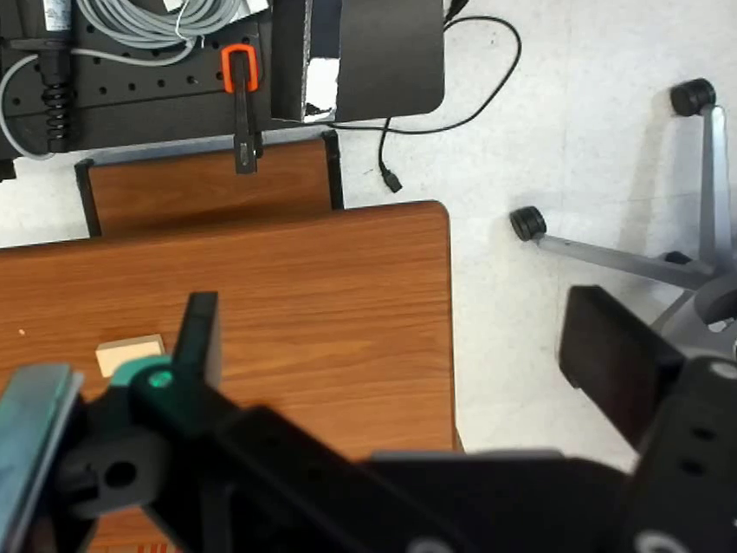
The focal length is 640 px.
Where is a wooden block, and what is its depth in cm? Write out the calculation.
Position in the image: (116, 352)
Edge pixels: (98, 363), (160, 336)
Apparent size = √((160 − 98)² + (363 − 336)²) = 68 px
Physical size ≈ 6.5 cm
Distance = focal length × physical size / apparent size = 640 × 6.5 / 68 = 61.2 cm
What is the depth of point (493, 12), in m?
1.21
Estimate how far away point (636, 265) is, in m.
1.25
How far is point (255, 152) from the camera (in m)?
0.55
